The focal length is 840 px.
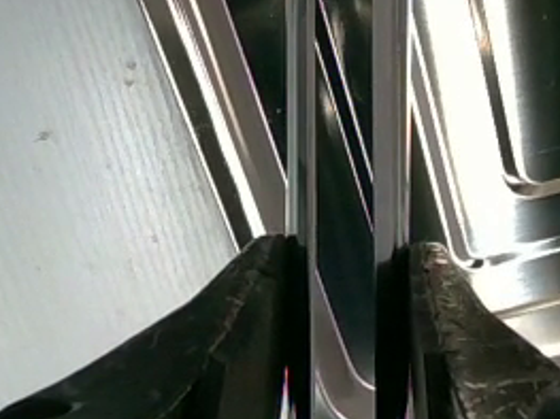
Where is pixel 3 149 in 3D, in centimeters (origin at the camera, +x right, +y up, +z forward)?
(-8.0, 1.8, 25.5)

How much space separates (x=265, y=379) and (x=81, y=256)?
16.3cm

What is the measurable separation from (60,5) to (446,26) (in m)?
0.106

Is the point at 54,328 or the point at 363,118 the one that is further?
the point at 54,328

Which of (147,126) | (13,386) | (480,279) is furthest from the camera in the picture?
(13,386)

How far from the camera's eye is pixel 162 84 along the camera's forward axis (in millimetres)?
244

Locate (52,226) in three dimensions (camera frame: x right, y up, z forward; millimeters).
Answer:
(-69, -5, 268)

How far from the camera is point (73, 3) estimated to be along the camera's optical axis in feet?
0.764

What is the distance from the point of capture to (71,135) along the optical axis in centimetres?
25.2

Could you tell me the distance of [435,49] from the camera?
23.5cm

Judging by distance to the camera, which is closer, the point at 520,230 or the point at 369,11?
the point at 369,11

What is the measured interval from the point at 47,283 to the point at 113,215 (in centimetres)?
3.4

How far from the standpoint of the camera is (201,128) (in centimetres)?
24.7

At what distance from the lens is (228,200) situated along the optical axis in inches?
10.15

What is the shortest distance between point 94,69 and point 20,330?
0.318ft

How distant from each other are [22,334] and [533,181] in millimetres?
174

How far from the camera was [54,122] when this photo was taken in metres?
0.250

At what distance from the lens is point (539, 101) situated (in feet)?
0.795

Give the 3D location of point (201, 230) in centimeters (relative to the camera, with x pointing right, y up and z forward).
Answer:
(-2.4, -0.6, 26.7)

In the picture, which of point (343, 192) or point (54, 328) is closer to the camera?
point (343, 192)

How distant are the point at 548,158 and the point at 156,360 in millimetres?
187

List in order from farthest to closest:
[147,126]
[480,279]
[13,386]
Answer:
[13,386], [480,279], [147,126]

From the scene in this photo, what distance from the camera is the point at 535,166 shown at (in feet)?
0.829
